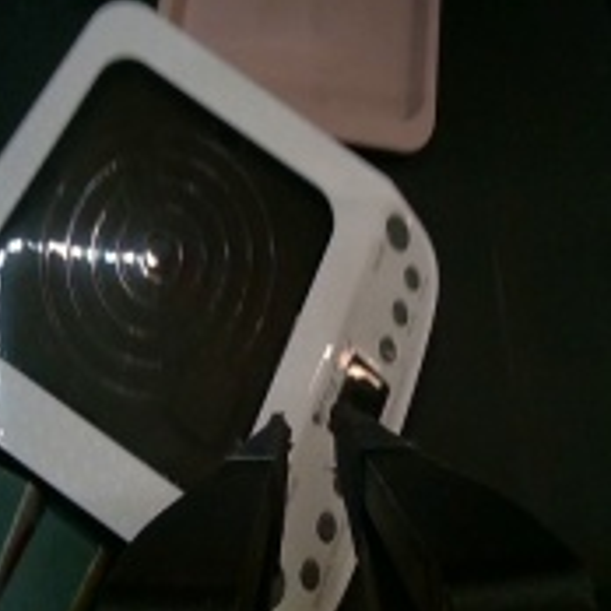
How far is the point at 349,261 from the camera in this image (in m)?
0.214

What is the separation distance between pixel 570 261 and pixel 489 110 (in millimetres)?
70

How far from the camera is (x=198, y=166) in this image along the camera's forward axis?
0.727ft

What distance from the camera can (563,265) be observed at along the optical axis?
0.267m

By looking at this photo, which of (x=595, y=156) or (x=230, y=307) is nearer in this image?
(x=230, y=307)

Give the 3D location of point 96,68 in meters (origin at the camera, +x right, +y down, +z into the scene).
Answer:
(-0.085, -0.073, 0.225)

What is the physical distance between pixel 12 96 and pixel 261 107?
0.128 meters

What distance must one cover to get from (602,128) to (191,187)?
0.219 meters

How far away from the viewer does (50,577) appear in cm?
16.7

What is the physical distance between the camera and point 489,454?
23.0 cm

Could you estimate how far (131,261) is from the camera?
0.673 feet

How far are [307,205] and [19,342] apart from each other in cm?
11.4

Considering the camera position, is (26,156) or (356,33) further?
(356,33)

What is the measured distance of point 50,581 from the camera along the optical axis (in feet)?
0.546

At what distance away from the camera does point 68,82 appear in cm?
22.2

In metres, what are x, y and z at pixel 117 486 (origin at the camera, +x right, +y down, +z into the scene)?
(-0.063, 0.045, 0.179)

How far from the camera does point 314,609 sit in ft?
0.601

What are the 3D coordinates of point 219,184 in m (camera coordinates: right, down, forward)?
(-0.034, -0.036, 0.221)

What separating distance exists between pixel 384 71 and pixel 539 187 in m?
0.088

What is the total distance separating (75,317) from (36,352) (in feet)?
0.052
